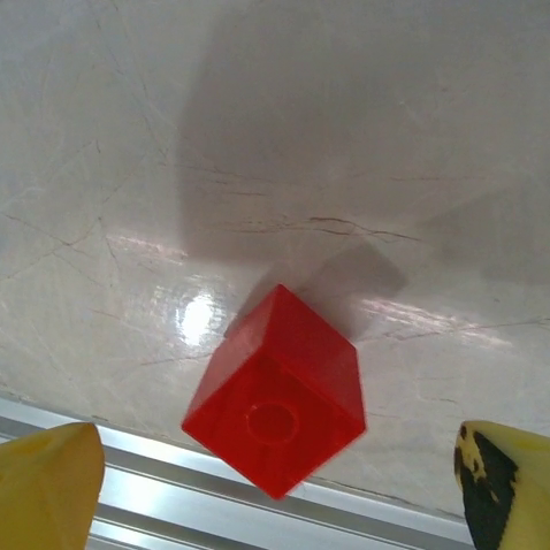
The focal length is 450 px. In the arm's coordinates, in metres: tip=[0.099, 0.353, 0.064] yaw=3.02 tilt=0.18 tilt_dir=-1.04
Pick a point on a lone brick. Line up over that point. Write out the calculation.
Lone brick: pixel (276, 405)
Spot straight below the gripper: (283, 413)
Offset right in the image ≈ -0.001 m
Offset up in the image ≈ 0.002 m
Image right, in the arm's axes = (cos(yaw), sin(yaw)) = (cos(3.02), sin(3.02)) = (-0.993, 0.121)
Image up, in the arm's axes = (-sin(yaw), cos(yaw)) = (-0.121, -0.993)
Move = offset right × image right + offset up × image up = -0.001 × (-0.993, 0.121) + 0.002 × (-0.121, -0.993) = (0.001, -0.002) m
Target = tip + move = (0.099, 0.353) + (0.001, -0.002) = (0.100, 0.351) m
Distance to move = √(0.001² + (-0.002)²) = 0.002 m
Already lined up (within 0.02 m)? 0.002 < 0.02, so yes
